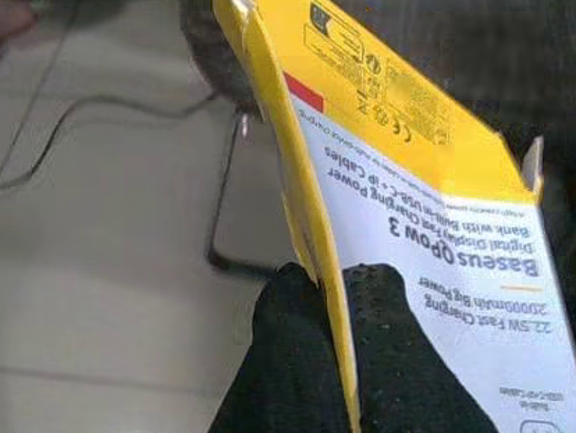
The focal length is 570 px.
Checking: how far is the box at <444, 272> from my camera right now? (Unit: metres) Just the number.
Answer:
0.13
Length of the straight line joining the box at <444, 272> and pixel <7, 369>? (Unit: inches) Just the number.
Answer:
34
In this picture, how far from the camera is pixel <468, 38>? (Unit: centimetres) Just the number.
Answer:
57
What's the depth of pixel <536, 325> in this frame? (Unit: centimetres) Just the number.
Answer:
13
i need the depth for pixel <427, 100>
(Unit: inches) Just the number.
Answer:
6
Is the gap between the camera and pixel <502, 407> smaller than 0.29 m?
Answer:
yes
